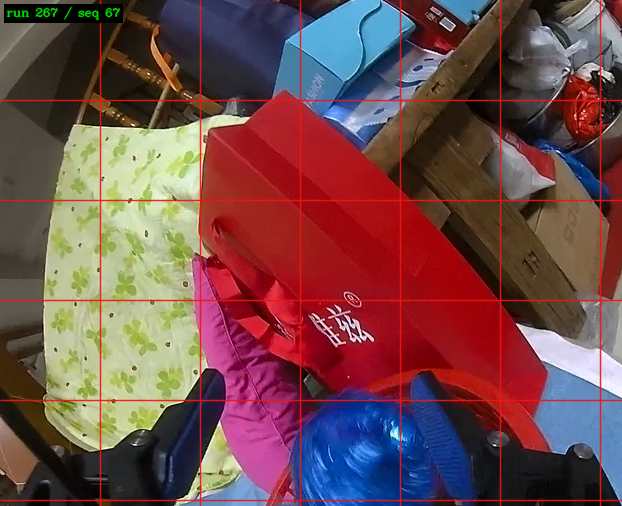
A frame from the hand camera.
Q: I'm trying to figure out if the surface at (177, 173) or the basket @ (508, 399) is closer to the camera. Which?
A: The basket @ (508, 399).
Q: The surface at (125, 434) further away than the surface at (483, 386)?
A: Yes.
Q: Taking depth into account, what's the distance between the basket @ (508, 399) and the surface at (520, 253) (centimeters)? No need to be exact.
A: 40 centimetres.
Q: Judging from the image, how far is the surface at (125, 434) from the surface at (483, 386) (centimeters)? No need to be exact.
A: 130 centimetres.
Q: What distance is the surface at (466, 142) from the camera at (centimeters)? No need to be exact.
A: 45 centimetres.
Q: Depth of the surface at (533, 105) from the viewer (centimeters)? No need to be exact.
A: 73 centimetres.
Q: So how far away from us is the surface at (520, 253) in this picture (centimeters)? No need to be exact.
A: 44 centimetres.
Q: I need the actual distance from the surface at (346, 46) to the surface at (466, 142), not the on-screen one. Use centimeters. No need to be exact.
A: 23 centimetres.
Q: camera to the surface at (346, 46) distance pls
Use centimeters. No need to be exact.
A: 40 centimetres.
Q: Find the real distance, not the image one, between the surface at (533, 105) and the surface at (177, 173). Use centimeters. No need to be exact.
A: 101 centimetres.
